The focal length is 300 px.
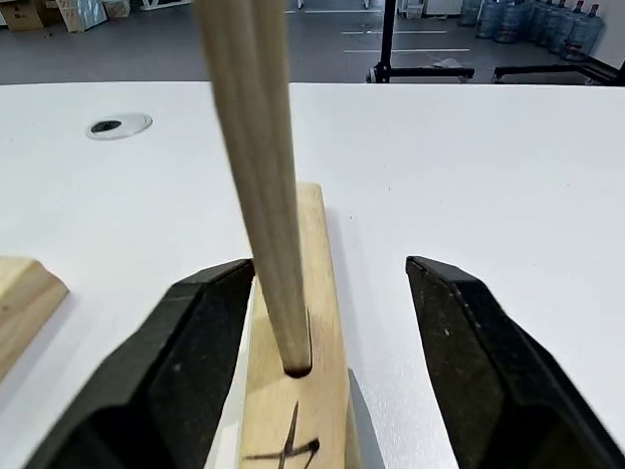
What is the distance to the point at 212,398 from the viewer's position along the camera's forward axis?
0.230 feet

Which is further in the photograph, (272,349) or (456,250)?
(456,250)

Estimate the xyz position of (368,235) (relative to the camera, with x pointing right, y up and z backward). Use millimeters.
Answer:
(36, -1, -193)

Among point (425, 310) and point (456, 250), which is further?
point (456, 250)

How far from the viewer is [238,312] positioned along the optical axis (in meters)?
0.089

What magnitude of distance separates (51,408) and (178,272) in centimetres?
7.8

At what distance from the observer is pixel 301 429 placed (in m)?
0.090

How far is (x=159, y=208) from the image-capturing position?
0.222m

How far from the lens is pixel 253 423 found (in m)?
0.092

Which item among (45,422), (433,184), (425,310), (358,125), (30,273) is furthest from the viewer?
(358,125)

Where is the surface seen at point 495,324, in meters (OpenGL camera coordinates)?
(0.037, -0.018, -0.059)

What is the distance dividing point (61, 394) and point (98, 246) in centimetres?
9.5

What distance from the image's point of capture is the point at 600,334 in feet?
0.448

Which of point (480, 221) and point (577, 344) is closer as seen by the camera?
point (577, 344)

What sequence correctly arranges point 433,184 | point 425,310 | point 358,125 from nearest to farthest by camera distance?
1. point 425,310
2. point 433,184
3. point 358,125

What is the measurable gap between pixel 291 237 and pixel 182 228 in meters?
0.165

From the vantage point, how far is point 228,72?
42 mm

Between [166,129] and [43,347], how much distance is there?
0.771 feet

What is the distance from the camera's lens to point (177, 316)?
63 mm

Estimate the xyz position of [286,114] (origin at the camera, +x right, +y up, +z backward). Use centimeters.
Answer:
(-0.4, 1.9, -4.9)

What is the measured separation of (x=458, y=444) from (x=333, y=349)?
49mm

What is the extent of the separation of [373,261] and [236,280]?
0.351 feet

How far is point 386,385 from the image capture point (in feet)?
0.413
